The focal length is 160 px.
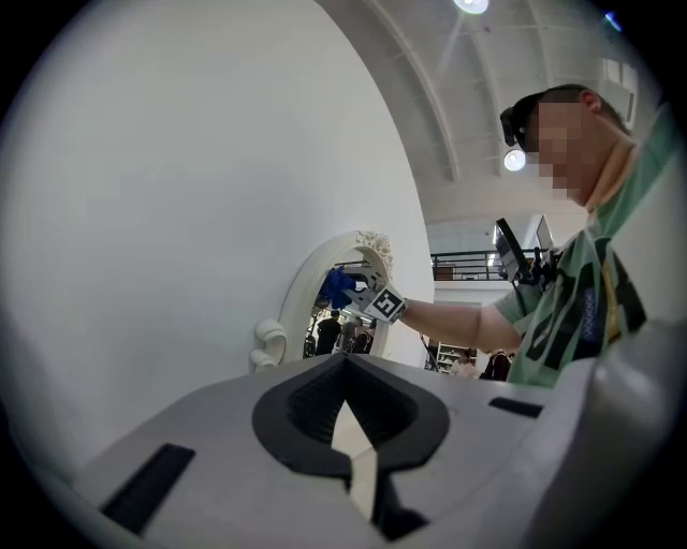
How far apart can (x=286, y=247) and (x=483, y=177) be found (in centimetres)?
628.9

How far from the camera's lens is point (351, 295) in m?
0.429

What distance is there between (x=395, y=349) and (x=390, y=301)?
57.3 centimetres

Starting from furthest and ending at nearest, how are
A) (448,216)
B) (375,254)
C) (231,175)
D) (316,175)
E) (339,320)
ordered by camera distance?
1. (448,216)
2. (375,254)
3. (339,320)
4. (316,175)
5. (231,175)

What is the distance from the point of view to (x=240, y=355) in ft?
0.890

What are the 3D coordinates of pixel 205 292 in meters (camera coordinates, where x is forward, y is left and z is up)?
(0.233, 0.242, -0.031)

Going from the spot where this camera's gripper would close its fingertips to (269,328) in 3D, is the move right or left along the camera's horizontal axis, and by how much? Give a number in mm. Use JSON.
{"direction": "left", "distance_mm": 155}

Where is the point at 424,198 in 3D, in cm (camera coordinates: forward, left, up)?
(501.5, -281.3, 264.5)

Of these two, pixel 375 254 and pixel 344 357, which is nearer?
pixel 344 357

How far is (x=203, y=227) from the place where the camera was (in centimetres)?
22.8

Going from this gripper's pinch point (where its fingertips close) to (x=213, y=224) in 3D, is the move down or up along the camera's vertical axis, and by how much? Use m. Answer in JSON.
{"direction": "up", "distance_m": 0.144}

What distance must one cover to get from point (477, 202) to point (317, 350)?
6453mm

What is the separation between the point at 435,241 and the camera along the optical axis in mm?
5527

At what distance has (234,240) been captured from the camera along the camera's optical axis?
27.3 centimetres

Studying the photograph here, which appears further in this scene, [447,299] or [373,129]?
[447,299]

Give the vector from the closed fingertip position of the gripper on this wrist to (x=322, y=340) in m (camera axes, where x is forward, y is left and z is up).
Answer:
(0.327, 0.068, -0.134)

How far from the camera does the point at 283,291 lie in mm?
352

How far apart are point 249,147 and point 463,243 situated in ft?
22.617

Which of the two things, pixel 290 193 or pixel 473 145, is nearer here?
pixel 290 193

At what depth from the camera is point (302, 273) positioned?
14.69 inches

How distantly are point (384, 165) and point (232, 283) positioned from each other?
979mm

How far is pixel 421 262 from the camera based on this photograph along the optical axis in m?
1.394

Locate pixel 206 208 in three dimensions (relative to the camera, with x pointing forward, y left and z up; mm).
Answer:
(230, 248, 120)

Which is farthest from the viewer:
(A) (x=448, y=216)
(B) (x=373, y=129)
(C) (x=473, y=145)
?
(A) (x=448, y=216)

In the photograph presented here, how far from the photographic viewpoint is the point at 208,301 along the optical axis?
0.775 ft

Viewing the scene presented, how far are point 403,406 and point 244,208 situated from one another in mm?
374

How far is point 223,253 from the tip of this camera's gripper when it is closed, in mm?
288
